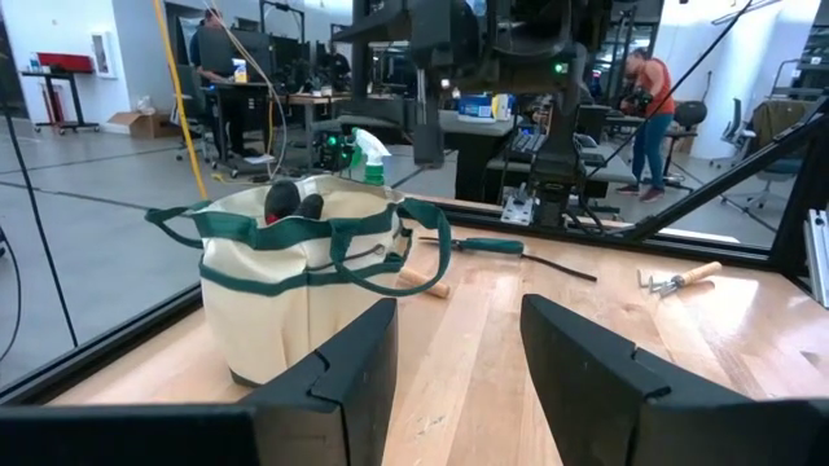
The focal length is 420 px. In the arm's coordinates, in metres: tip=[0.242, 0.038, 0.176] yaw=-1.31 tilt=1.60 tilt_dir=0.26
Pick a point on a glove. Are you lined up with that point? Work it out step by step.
Glove: pixel (286, 201)
Where the gripper would land if lowered straight down: below the image
Gap right in the image ≈ -0.126 m
Gap up in the image ≈ 0.271 m
Image right, in the arm's axes = (cos(yaw), sin(yaw)) = (cos(-1.31), sin(-1.31)) = (0.258, -0.966)
Image up, in the arm's axes = (-sin(yaw), cos(yaw)) = (0.966, 0.258)
Move = gap right * image right + gap up * image up = -0.126 * (0.258, -0.966) + 0.271 * (0.966, 0.258) = (0.229, 0.192) m
Target = tip + move = (0.242, 0.038) + (0.229, 0.192) = (0.471, 0.230) m
Length of the move = sqrt(0.229^2 + 0.192^2) = 0.299 m
Lined up (within 0.02 m)? 0.299 >= 0.02, so no
